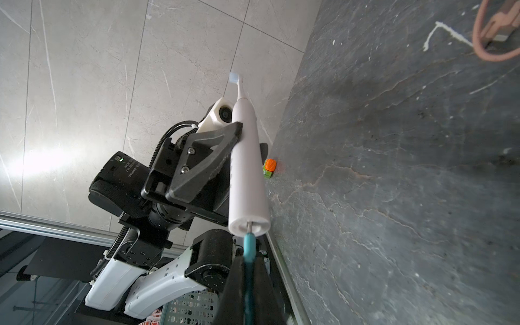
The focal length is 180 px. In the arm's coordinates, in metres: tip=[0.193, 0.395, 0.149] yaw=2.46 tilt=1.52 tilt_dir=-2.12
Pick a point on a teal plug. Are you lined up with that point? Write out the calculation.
Teal plug: pixel (250, 245)
Spot straight below the gripper: (438, 310)
Offset right in the image ≈ 0.012 m (measured parallel to the ground, though from here the point appears left of the landing spot)
Offset up in the image ≈ 0.002 m
Image right, in the arm's axes = (cos(yaw), sin(yaw)) = (cos(2.46), sin(2.46)) = (-0.777, 0.630)
Image up, in the arm's axes = (-sin(yaw), cos(yaw)) = (-0.630, -0.777)
Move = offset right × image right + offset up × image up = 0.012 × (-0.777, 0.630) + 0.002 × (-0.630, -0.777) = (-0.011, 0.006) m
Target = tip + move = (0.193, 0.395) + (-0.011, 0.006) = (0.182, 0.401) m
Length of the move = √((-0.011)² + 0.006²) = 0.013 m
Lined up (within 0.02 m)? 0.013 < 0.02, so yes
